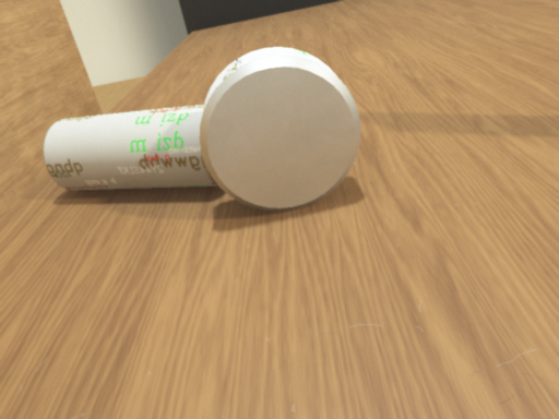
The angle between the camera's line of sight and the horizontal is 28°.
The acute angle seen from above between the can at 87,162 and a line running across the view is 18°.
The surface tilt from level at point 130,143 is 58°.
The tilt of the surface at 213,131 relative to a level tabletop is 89°.
